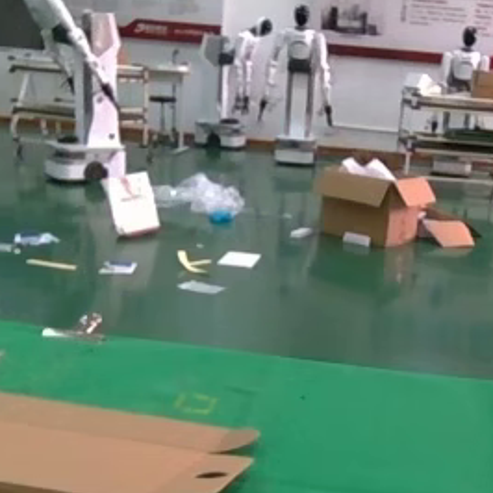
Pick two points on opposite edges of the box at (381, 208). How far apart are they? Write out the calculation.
Real size ≈ 64.0 cm
Edge pixels: (323, 201), (420, 214)
Size in the image = √((420 − 323)² + (214 − 201)²) = 98 px
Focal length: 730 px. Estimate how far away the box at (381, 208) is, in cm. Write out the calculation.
Depth = focal length × real size / size in the image = 730 × 64.0 / 98 = 476.7 cm
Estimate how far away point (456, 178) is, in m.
6.752
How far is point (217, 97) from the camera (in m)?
7.238
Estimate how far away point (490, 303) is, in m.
3.721
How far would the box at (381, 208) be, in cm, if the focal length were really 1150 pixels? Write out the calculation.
Depth = focal length × real size / size in the image = 1150 × 64.0 / 98 = 751.0 cm
